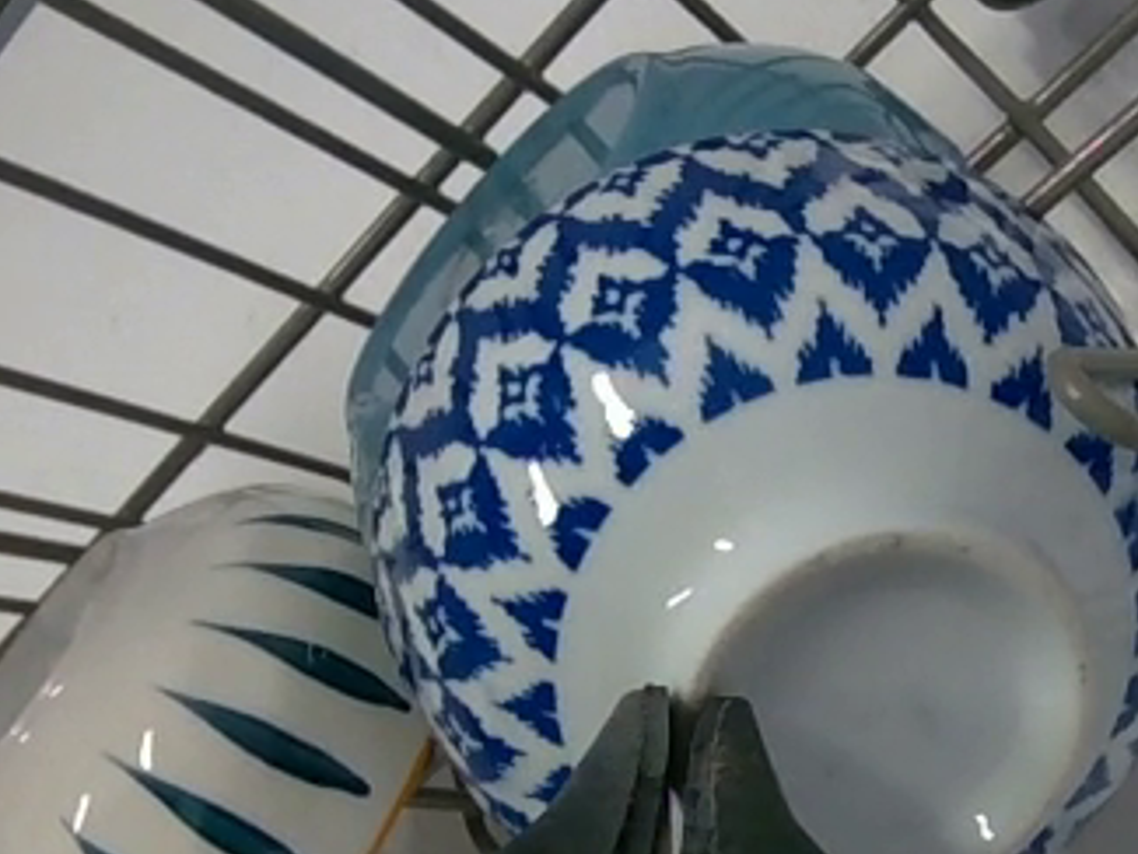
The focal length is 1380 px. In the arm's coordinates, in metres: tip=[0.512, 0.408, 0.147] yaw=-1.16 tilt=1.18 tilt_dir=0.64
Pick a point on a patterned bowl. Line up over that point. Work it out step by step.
Patterned bowl: pixel (782, 474)
Spot straight below the gripper: (1048, 796)
Error right in the image ≈ 0.014 m, after correcting for the viewing angle (in raw pixels, the point is left of the landing spot)
Error up in the image ≈ 0.025 m
Image right, in the arm's axes = (cos(yaw), sin(yaw)) = (cos(-1.16), sin(-1.16)) = (0.399, -0.917)
Image up, in the arm's axes = (-sin(yaw), cos(yaw)) = (0.917, 0.399)
Move = error right × image right + error up × image up = 0.014 × (0.399, -0.917) + 0.025 × (0.917, 0.399) = (0.029, -0.003) m
New position = tip + move = (0.512, 0.408) + (0.029, -0.003) = (0.541, 0.405) m
Length of the move = √(0.029² + (-0.003)²) = 0.029 m
Lined up before the move (within 0.02 m)? 0.029 ≥ 0.02, so no
